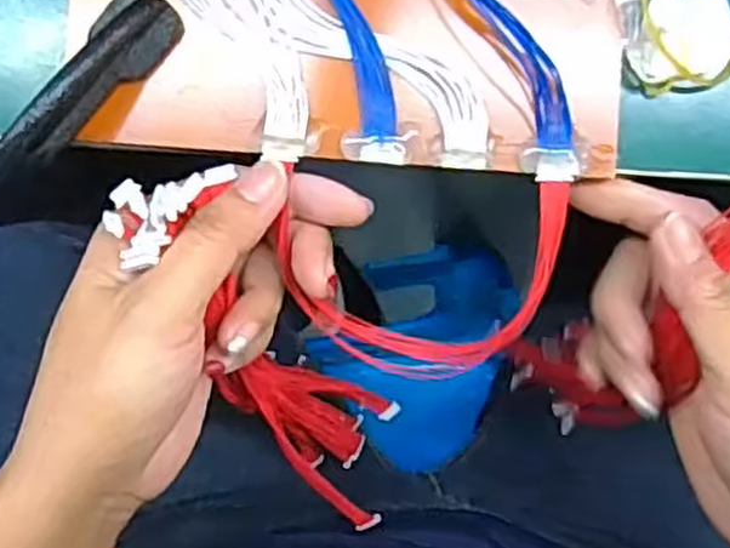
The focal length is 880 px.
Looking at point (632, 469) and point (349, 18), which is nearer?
point (349, 18)

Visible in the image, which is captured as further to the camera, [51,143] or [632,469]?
[632,469]

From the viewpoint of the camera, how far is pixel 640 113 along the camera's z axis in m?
0.316

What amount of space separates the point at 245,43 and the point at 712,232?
0.177 metres

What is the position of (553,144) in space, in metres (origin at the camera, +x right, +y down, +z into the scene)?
(0.065, -0.044, 0.300)

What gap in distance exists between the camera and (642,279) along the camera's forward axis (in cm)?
33.3

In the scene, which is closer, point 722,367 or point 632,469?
point 722,367

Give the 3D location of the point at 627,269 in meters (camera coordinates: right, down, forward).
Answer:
(0.099, -0.002, 0.333)

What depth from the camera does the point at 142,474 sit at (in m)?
0.309

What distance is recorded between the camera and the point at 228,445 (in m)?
0.463

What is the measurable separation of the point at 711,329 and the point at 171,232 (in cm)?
18.3

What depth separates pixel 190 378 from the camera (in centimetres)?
29.7

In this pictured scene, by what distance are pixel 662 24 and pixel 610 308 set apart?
105 mm

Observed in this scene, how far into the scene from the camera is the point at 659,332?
0.337 metres

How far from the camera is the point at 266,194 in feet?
0.975

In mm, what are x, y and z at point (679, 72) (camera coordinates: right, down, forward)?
(109, -70, 302)

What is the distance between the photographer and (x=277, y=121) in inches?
11.97

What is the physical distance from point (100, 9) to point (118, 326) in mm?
113

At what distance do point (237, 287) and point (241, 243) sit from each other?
3.9 cm

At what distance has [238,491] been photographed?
45.8 cm

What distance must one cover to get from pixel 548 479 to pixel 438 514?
92 mm
